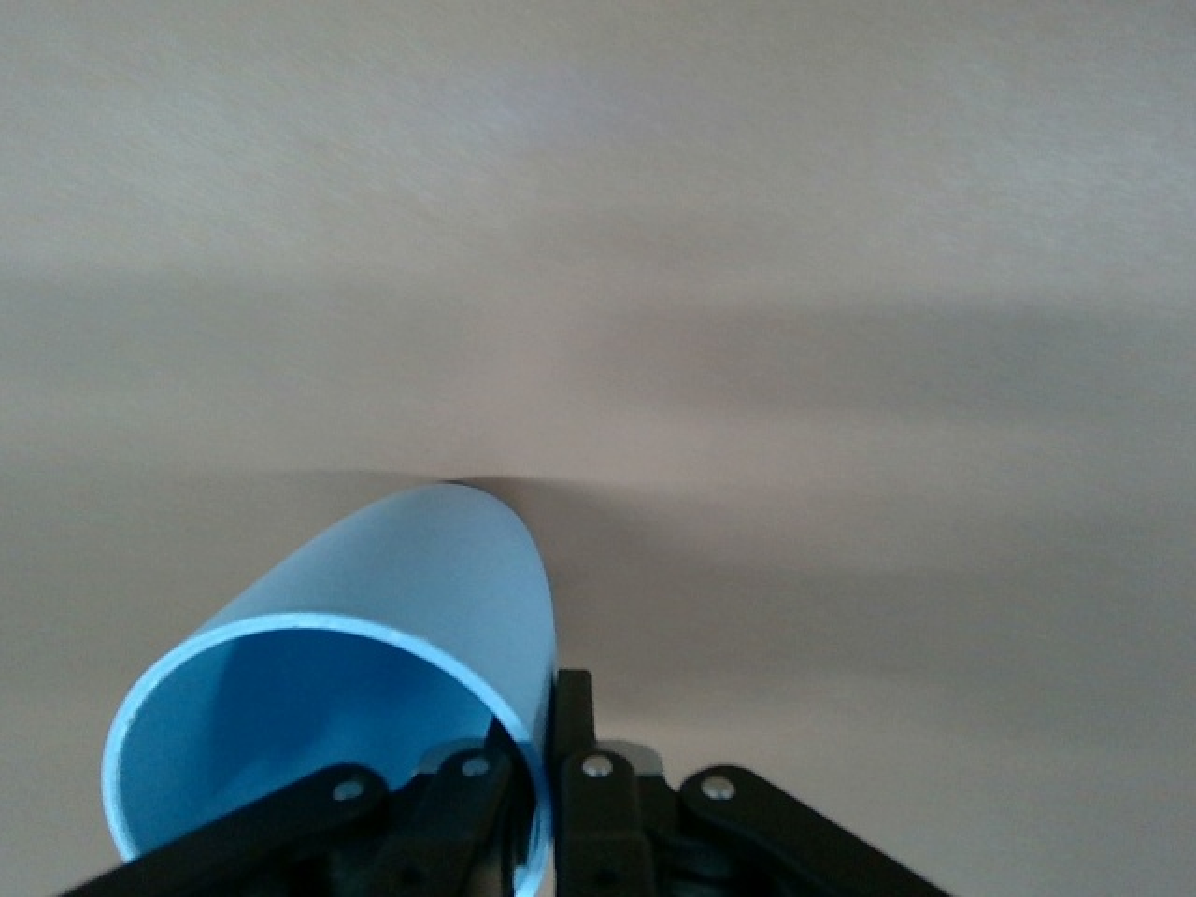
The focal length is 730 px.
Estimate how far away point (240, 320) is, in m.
0.211
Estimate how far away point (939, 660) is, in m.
0.231
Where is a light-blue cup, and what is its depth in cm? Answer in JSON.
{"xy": [400, 630], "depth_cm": 11.9}
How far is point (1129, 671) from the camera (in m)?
0.229
